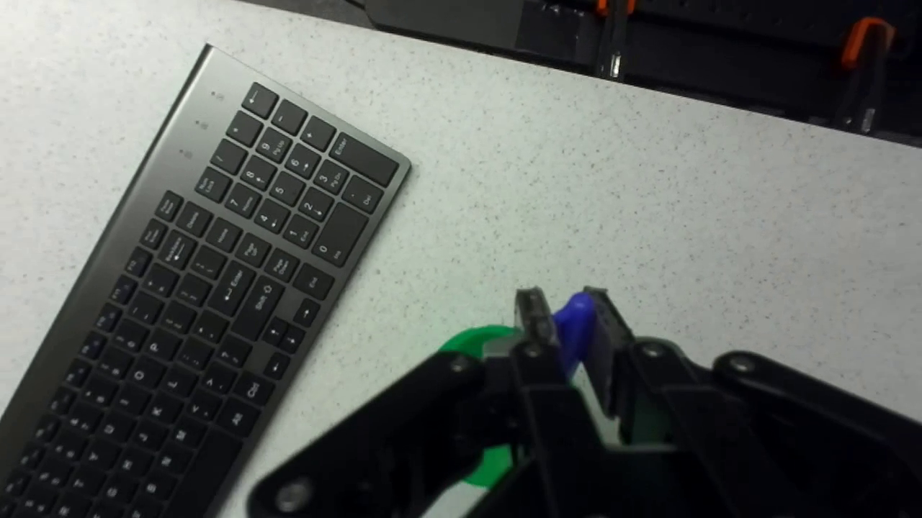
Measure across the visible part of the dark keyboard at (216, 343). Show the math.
Physical size ~ 13.7 cm
Edge pixels: (84, 270), (289, 383)
Apparent size = sqrt((289 - 84)**2 + (383 - 270)**2) = 234 px
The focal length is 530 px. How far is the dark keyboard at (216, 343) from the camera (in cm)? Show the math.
Depth = focal length * physical size / apparent size = 530 * 13.7 / 234 = 31.0 cm
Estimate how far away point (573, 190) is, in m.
0.330
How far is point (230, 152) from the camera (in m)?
0.311
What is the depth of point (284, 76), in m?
0.328
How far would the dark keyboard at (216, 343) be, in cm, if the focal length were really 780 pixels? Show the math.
Depth = focal length * physical size / apparent size = 780 * 13.7 / 234 = 45.7 cm
